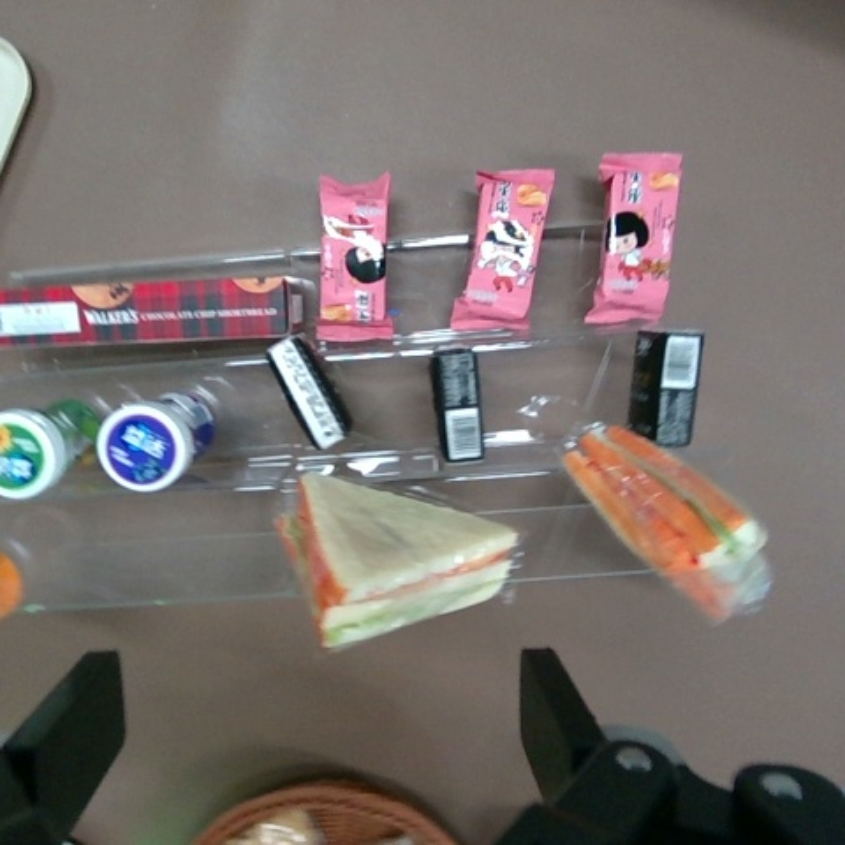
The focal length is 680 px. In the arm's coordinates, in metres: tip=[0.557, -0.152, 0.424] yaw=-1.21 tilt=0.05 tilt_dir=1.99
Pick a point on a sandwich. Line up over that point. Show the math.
Sandwich: pixel (384, 562)
Going straight down, the gripper lands at: (387, 419)
Offset right in the picture ≈ 0.005 m
Offset up in the picture ≈ -0.047 m
Picture right, in the arm's axes = (cos(yaw), sin(yaw)) = (cos(-1.21), sin(-1.21)) = (0.353, -0.936)
Picture up, in the arm's axes = (-sin(yaw), cos(yaw)) = (0.936, 0.353)
Move = offset right × picture right + offset up × picture up = 0.005 × (0.353, -0.936) + (-0.047) × (0.936, 0.353) = (-0.042, -0.021) m
Target = tip + move = (0.557, -0.152) + (-0.042, -0.021) = (0.515, -0.173) m
Length of the move = √((-0.042)² + (-0.021)²) = 0.047 m
Already lined up (within 0.02 m)? 0.047 ≥ 0.02, so no
